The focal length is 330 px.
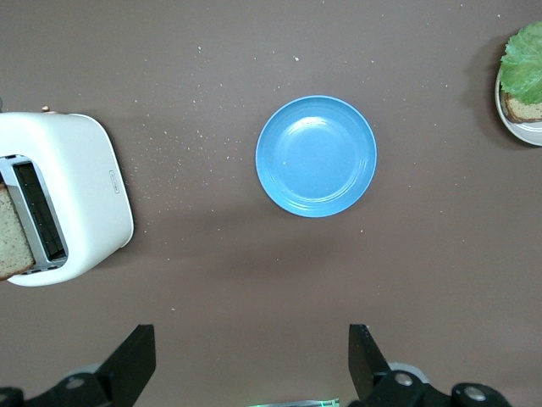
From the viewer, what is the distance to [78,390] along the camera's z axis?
3.92 inches

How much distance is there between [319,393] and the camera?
26.13 inches

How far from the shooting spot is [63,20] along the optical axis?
503 mm

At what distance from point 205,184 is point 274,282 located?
22.0cm

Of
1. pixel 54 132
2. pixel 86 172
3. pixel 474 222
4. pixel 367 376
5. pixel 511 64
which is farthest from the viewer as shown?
pixel 474 222

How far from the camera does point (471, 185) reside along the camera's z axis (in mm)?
575

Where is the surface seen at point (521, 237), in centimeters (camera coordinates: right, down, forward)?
(45.5, 5.6, 59.8)

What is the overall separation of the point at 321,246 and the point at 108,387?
1.653 feet

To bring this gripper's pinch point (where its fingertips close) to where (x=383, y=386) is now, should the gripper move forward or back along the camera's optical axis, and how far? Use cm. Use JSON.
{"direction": "back", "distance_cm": 6.3}

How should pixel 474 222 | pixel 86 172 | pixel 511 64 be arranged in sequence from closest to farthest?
pixel 86 172 < pixel 511 64 < pixel 474 222

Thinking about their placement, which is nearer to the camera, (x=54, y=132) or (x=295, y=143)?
(x=54, y=132)

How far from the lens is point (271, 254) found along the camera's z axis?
0.596 m

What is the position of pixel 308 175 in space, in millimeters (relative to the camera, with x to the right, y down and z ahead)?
(59, -53, 557)

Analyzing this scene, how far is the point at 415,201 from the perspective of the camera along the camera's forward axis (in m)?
0.579

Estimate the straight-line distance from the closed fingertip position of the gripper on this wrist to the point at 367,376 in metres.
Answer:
0.064

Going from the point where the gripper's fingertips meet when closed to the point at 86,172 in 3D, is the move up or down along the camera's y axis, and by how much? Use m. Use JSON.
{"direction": "up", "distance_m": 0.110}

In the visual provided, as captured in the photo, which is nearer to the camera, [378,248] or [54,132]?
[54,132]

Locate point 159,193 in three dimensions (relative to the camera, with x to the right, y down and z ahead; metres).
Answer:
(-0.197, -0.023, 0.567)

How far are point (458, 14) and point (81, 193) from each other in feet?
2.033

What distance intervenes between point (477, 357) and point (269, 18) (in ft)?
2.422

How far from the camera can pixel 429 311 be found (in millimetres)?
627

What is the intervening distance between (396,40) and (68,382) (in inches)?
23.15

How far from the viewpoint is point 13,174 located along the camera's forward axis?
1.311 feet

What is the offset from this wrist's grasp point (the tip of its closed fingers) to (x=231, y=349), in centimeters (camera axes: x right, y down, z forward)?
(-7.2, 21.6, 47.4)

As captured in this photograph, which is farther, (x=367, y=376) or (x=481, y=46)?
(x=481, y=46)

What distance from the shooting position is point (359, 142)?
1.767 feet

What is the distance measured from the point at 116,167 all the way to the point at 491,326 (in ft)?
2.472
